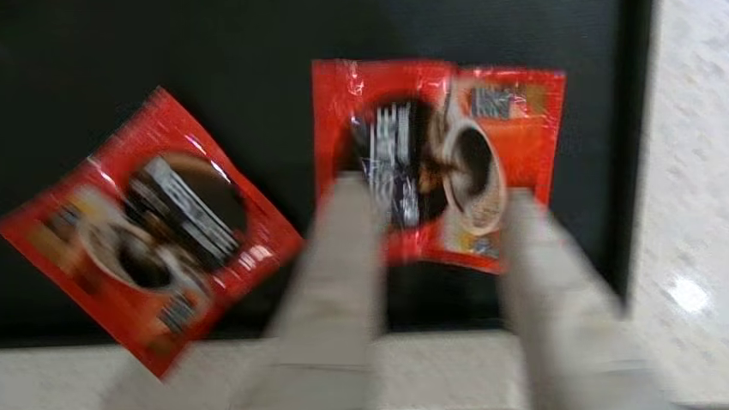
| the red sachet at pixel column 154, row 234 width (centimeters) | 6.2 |
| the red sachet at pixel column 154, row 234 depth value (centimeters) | 17.1 |
